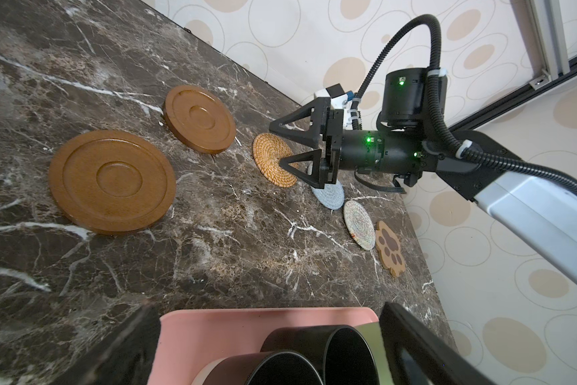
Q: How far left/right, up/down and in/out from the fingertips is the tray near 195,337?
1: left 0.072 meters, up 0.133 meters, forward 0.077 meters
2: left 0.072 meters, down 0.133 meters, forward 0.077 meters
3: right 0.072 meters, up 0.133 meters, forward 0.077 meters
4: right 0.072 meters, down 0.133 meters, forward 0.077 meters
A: 2
